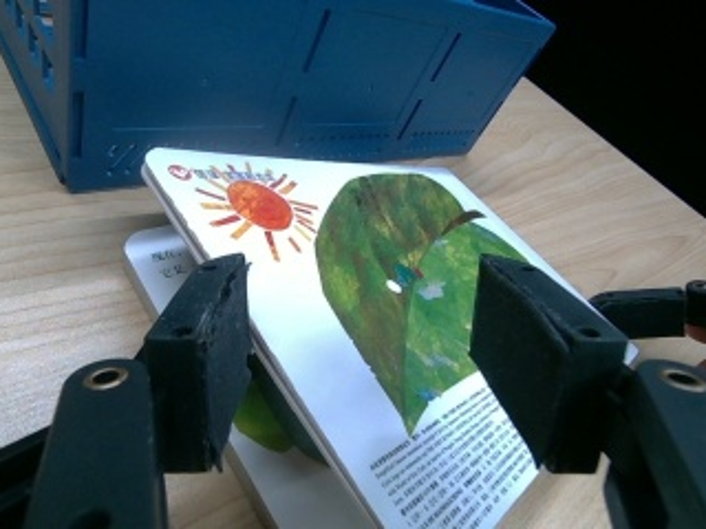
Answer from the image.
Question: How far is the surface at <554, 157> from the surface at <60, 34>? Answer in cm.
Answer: 37.3 centimeters

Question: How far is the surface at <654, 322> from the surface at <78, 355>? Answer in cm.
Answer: 24.1 centimeters

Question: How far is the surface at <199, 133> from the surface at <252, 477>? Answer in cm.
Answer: 12.4 centimeters

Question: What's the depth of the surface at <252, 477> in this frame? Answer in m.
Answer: 0.123 meters

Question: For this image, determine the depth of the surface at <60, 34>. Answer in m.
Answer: 0.132 meters

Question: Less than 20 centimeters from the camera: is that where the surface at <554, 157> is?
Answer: no

